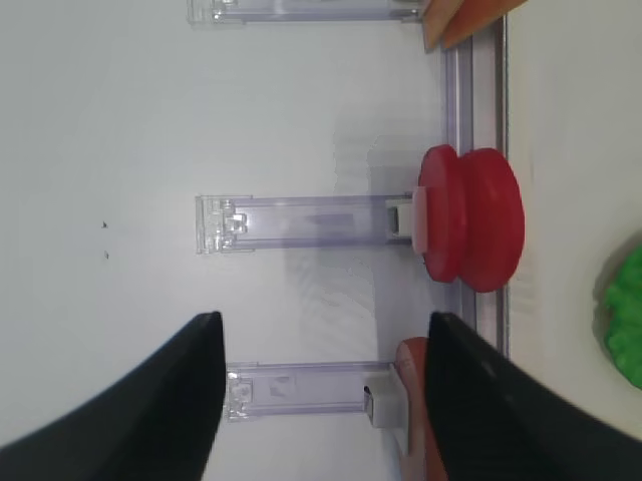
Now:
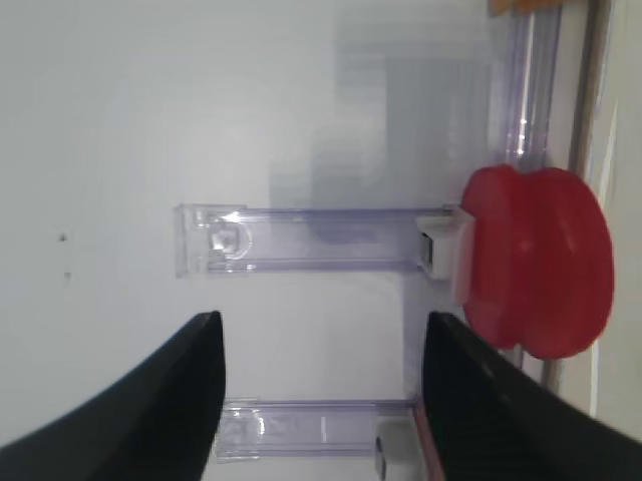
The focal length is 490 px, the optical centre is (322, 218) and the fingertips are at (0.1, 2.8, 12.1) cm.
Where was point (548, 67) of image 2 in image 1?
[471, 88]
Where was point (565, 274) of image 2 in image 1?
[490, 216]
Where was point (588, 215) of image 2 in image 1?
[504, 174]
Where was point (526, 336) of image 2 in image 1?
[467, 272]
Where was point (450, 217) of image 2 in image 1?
[410, 198]
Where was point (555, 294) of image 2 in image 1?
[484, 233]
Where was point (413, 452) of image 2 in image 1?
[396, 390]
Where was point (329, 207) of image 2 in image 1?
[317, 195]
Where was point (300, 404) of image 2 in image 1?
[297, 365]
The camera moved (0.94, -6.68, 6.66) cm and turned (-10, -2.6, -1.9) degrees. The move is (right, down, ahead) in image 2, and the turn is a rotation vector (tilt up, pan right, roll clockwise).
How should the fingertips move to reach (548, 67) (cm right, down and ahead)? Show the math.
In image 1: (471, 88)
Lens distortion: small
Corrected for the turn = (471, 88) rotated by (10, 2.6, 1.9) degrees = (512, -6)
Shift in y = -6 - 67 = -73 px
Pixels from centre = -6 - 218 = -224 px
Depth = (focal length * move down - pixels from centre * move ahead) / shift = (490 * (-6.68) - (-224) * 6.66) / (-73) = (-3273.2 - (-1491.84)) / (-73) = -1781.36 / (-73) = 24.4 cm
Right of the camera ~ 11.1 cm
Down from the camera ~ -7.4 cm
From the fingertips = (right, down, depth) - fingertips = (11.1, -7.4, 24.4) - (0.1, 2.8, 12.1) = (11.0, -10.2, 12.3) cm
Between the fingers? no
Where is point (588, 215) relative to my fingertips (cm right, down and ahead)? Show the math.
In image 1: (504, 174)
Lens distortion: small
Corrected for the turn = (504, 174) rotated by (10, 2.6, 1.9) degrees = (539, 91)
Shift in y = 91 - 215 = -124 px
Pixels from centre = 91 - 218 = -127 px
Depth = (focal length * move down - pixels from centre * move ahead) / shift = (490 * (-6.68) - (-127) * 6.66) / (-124) = (-3273.2 - (-845.82)) / (-124) = -2427.38 / (-124) = 19.6 cm
Right of the camera = (x - centre x) * depth / focal length = (588 - 322) * 19.6 / 490 = 10.6 cm
Down from the camera = (y - centre y) * depth / focal length = (215 - 218) * 19.6 / 490 = -0.1 cm
From the fingertips = (right, down, depth) - fingertips = (10.6, -0.1, 19.6) - (0.1, 2.8, 12.1) = (10.5, -2.9, 7.5) cm
Between the fingers? no
